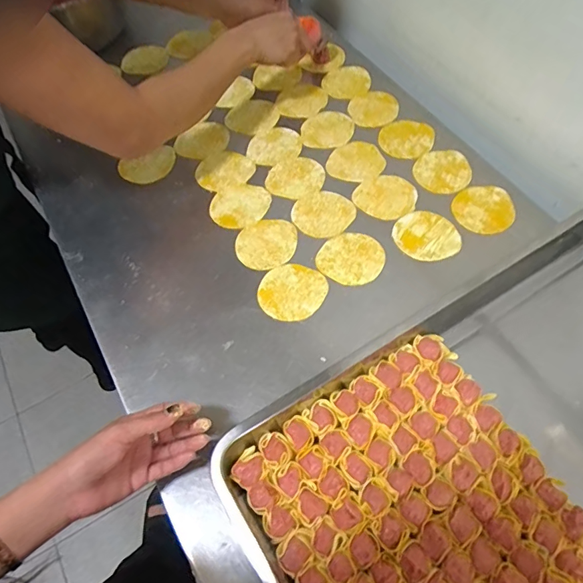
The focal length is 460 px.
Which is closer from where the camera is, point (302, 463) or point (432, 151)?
point (302, 463)

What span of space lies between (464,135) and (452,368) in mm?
425

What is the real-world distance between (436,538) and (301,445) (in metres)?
0.15

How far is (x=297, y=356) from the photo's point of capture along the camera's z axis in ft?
1.79

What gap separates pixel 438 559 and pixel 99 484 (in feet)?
1.02

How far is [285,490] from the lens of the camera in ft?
1.47

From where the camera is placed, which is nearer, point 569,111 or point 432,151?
point 569,111

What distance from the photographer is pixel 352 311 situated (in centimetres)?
56.7

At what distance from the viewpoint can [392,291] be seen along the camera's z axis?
22.77 inches

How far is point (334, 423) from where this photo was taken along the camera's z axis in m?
0.47

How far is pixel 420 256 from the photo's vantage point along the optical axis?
0.61 m

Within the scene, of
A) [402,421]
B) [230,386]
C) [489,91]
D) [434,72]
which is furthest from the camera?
[434,72]

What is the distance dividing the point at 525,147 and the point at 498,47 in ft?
0.47

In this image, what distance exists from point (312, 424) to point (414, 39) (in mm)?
654

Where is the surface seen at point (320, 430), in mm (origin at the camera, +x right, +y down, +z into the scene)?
(30, 143, 473)

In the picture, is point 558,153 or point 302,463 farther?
point 558,153

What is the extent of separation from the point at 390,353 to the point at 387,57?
0.59m

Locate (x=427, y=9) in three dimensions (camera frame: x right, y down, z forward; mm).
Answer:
(215, -444, 722)

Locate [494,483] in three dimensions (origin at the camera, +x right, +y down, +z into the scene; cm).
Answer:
(19.6, 18.5, 44.2)

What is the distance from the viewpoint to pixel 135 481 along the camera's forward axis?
43.0 centimetres

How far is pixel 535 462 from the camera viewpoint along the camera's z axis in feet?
1.47

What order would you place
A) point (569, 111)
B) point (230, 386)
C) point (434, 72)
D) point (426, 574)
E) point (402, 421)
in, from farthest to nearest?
point (434, 72) > point (569, 111) > point (230, 386) > point (402, 421) > point (426, 574)

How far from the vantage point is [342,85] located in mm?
772
